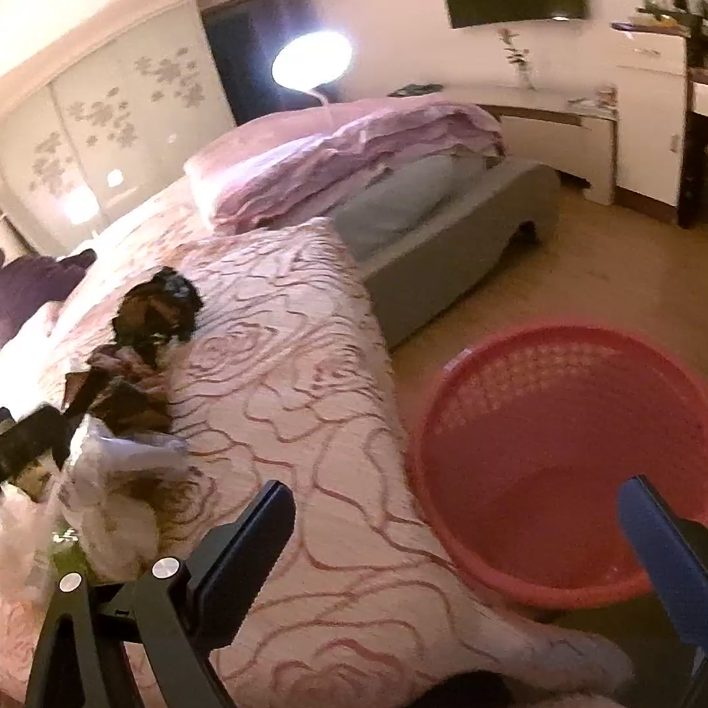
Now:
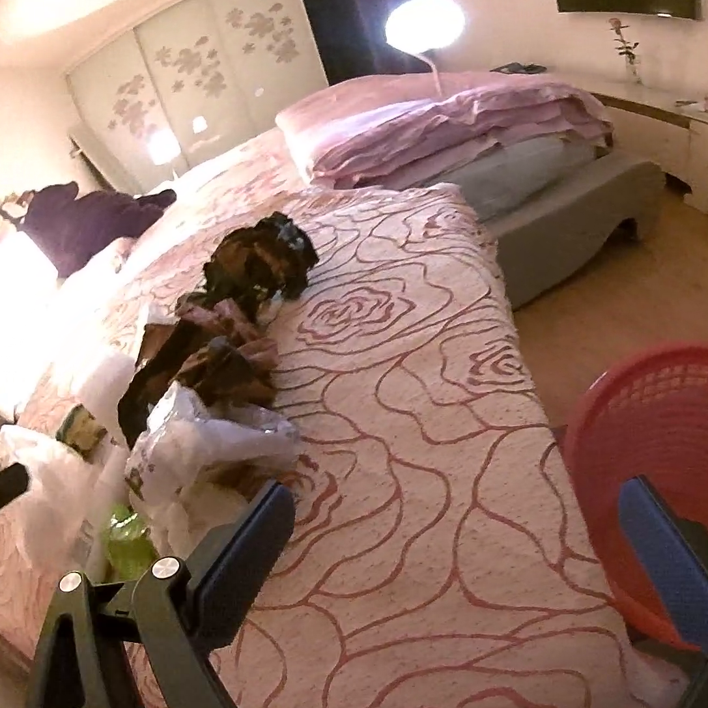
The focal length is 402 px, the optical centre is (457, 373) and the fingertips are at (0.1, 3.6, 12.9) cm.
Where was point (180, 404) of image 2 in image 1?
[90, 430]
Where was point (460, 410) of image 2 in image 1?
[305, 411]
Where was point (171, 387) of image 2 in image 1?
[84, 419]
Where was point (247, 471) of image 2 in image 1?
[155, 485]
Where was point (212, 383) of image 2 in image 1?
[115, 414]
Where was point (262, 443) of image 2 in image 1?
[154, 456]
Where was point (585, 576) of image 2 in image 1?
[406, 537]
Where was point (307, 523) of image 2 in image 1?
[197, 519]
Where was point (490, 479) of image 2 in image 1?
[326, 463]
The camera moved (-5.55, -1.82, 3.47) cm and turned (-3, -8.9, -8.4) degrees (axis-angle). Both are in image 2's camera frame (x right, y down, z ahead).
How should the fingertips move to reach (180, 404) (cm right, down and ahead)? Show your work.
Match in image 1: (90, 430)
Lens distortion: too large to triangulate
Depth ≈ 13.8 cm
Right of the camera ≈ -11.5 cm
Down from the camera ≈ 1.3 cm
Offset = (right, down, depth) − fingertips = (-11.5, 1.3, 13.8) − (0.1, 3.6, 12.9) = (-11.6, -2.3, 0.9) cm
Between the fingers? no
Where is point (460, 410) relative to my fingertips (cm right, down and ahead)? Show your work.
Match in image 1: (305, 411)
Lens distortion: too large to triangulate
Depth ≈ 19.7 cm
Right of the camera = (x − centre x) × depth ÷ focal length = (460 − 457) × 19.7 ÷ 402 = 0.1 cm
Down from the camera = (y − centre y) × depth ÷ focal length = (410 − 373) × 19.7 ÷ 402 = 1.8 cm
Offset = (right, down, depth) − fingertips = (0.1, 1.8, 19.7) − (0.1, 3.6, 12.9) = (0.0, -1.8, 6.8) cm
Between the fingers? no
